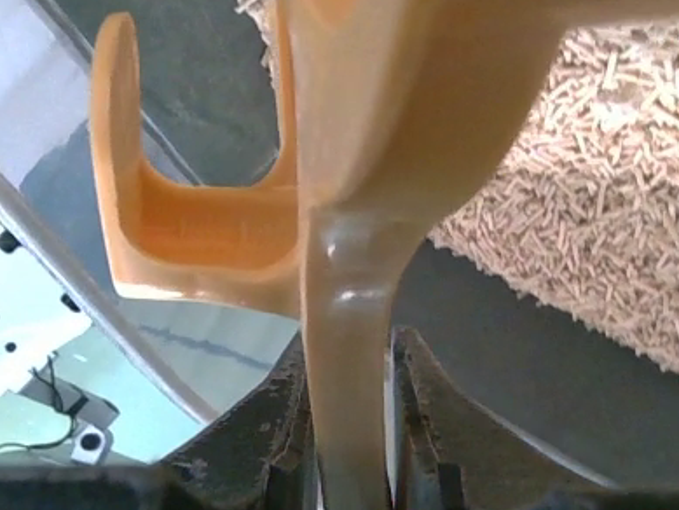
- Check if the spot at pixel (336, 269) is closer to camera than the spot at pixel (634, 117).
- yep
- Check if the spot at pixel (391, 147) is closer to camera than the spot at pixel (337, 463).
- yep
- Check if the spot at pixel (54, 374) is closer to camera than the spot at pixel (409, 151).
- nope
